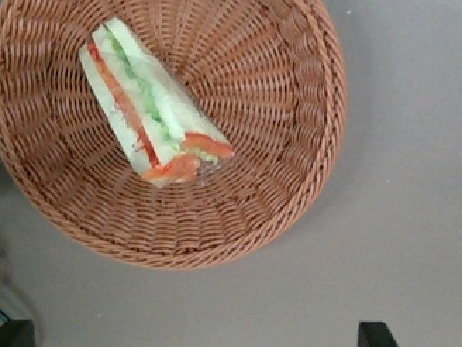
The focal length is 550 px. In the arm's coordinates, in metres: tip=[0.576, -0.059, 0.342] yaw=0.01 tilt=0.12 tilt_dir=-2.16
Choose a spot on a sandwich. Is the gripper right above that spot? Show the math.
Sandwich: pixel (171, 143)
Spot straight below the gripper: (250, 116)
Error right in the picture ≈ -0.051 m
Error up in the picture ≈ 0.002 m
Picture right, in the arm's axes = (cos(yaw), sin(yaw)) = (cos(0.01), sin(0.01)) = (1.000, 0.010)
Picture up, in the arm's axes = (-sin(yaw), cos(yaw)) = (-0.010, 1.000)
Move = error right * picture right + error up * picture up = -0.051 * (1.000, 0.010) + 0.002 * (-0.010, 1.000) = (-0.051, 0.001) m
New position = tip + move = (0.576, -0.059) + (-0.051, 0.001) = (0.525, -0.058) m
Length of the move = sqrt((-0.051)^2 + 0.001^2) = 0.051 m
Lined up (within 0.02 m)? 0.051 >= 0.02, so no
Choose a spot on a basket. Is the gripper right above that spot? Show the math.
Basket: pixel (217, 4)
Spot straight below the gripper: (250, 116)
Error right in the picture ≈ -0.026 m
Error up in the picture ≈ 0.095 m
Picture right, in the arm's axes = (cos(yaw), sin(yaw)) = (cos(0.01), sin(0.01)) = (1.000, 0.010)
Picture up, in the arm's axes = (-sin(yaw), cos(yaw)) = (-0.010, 1.000)
Move = error right * picture right + error up * picture up = -0.026 * (1.000, 0.010) + 0.095 * (-0.010, 1.000) = (-0.027, 0.095) m
New position = tip + move = (0.576, -0.059) + (-0.027, 0.095) = (0.549, 0.036) m
Length of the move = sqrt((-0.027)^2 + 0.095^2) = 0.099 m
Lined up (within 0.02 m)? 0.099 >= 0.02, so no
